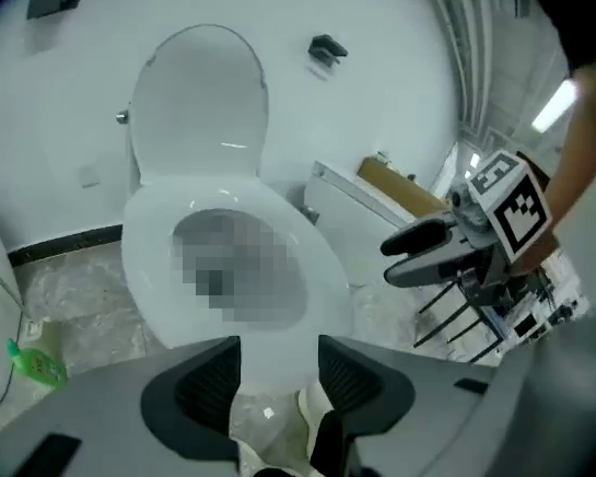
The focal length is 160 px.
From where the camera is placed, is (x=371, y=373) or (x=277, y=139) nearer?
(x=371, y=373)

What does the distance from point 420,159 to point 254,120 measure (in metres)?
2.667

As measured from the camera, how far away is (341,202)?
32.14 inches

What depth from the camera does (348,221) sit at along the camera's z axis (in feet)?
2.692

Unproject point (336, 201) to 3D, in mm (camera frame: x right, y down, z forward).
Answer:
(195, -187, 834)

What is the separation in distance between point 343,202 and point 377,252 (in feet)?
0.955

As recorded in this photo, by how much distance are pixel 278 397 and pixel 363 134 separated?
1.625m

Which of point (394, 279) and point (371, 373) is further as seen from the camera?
point (394, 279)

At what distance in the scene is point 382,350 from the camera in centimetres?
6.7

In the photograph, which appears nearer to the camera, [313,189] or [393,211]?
[393,211]

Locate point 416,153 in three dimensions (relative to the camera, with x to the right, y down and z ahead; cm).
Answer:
(157.1, -113.8, 187.9)

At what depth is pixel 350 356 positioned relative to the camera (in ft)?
0.222

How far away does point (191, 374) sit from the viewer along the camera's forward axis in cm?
3.9

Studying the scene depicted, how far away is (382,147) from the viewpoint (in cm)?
138.7

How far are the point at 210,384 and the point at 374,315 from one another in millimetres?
960

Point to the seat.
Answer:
(153,246)

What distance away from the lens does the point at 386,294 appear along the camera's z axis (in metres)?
0.981

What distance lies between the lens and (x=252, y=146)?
43.1cm
